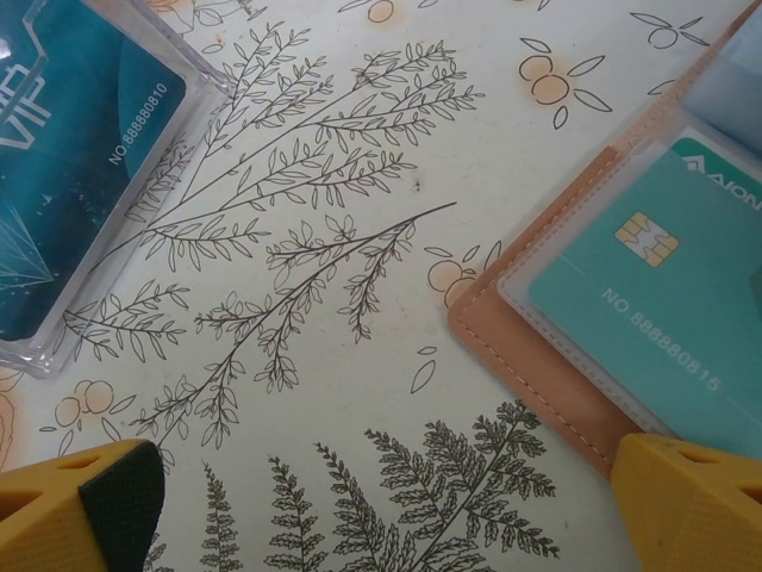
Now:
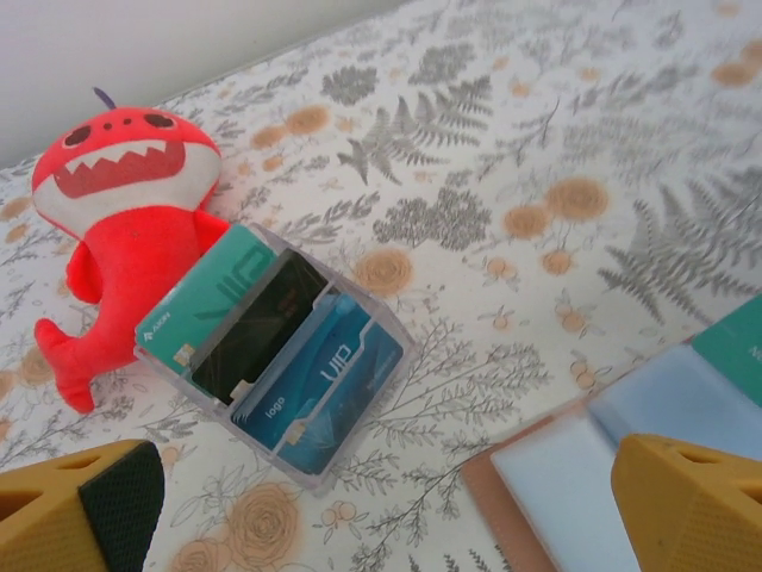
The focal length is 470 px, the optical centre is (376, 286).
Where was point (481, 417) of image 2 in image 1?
[342, 192]
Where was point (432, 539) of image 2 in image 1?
[247, 430]
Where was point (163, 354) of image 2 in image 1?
out of view
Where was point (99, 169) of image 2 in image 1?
out of view
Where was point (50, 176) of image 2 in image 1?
out of view
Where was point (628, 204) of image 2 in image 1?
out of view
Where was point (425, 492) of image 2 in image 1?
[236, 346]
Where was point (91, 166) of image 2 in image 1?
out of view
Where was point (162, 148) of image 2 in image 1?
out of view
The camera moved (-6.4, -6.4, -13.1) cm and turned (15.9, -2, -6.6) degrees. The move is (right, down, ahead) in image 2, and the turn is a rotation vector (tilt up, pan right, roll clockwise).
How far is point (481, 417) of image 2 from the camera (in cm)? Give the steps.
Same point in image 1: (342, 192)
Lens distortion: small
Corrected for the turn = (342, 192) rotated by (-15.9, 2, 6.6) degrees = (362, 321)
Disparity in x = 362 - 481 = -119 px
Pixels from centre = 362 - 376 = -14 px
Depth = (focal length * move right - pixels from centre * move ahead) / disparity = (470 * (-6.4) - (-14) * (-13.1)) / (-119) = (-3008 - 183.4) / (-119) = -3191.4 / (-119) = 26.8 cm
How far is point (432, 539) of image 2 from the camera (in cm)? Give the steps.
Same point in image 1: (247, 430)
Lens distortion: small
Corrected for the turn = (247, 430) rotated by (-15.9, 2, 6.6) degrees = (223, 570)
Disparity in x = 223 - 432 = -209 px
Pixels from centre = 223 - 376 = -153 px
Depth = (focal length * move right - pixels from centre * move ahead) / disparity = (470 * (-6.4) - (-153) * (-13.1)) / (-209) = (-3008 - 2004.3) / (-209) = -5012.3 / (-209) = 24.0 cm
